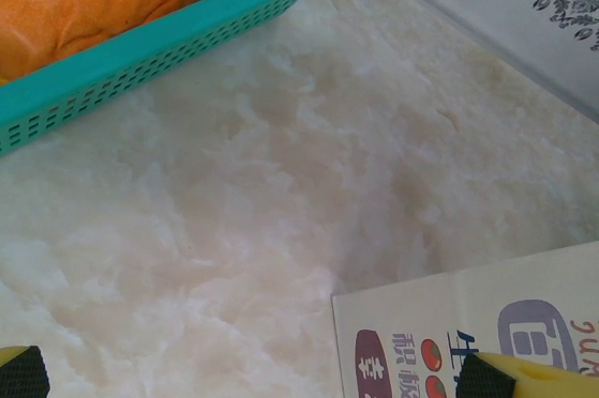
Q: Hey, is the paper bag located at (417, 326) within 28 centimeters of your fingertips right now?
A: yep
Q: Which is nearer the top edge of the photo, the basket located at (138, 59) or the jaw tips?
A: the basket located at (138, 59)
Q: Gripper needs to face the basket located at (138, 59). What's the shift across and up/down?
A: 4.8 centimeters left and 5.4 centimeters up
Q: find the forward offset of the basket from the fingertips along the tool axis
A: about 11.8 centimeters
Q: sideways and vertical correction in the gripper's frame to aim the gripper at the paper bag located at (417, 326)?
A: 8.3 centimeters right and 7.0 centimeters down
